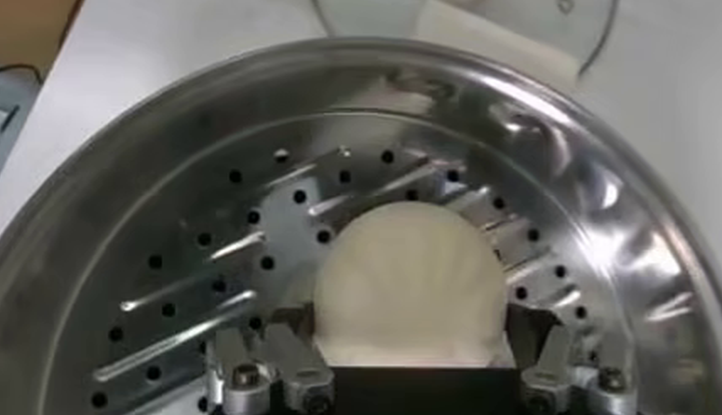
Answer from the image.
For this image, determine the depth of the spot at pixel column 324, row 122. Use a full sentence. The estimated depth of the spot at pixel column 324, row 122 from the camera is 278 millimeters.
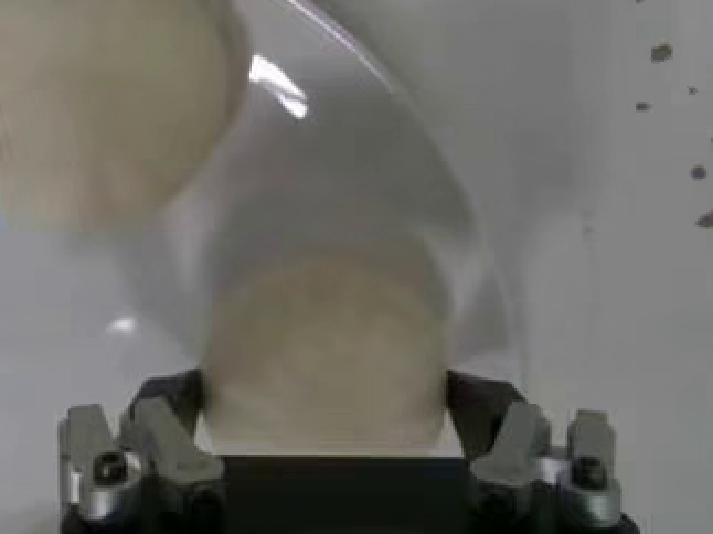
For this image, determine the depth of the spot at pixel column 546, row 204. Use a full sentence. The estimated depth of the spot at pixel column 546, row 204 from the camera is 267 millimeters.
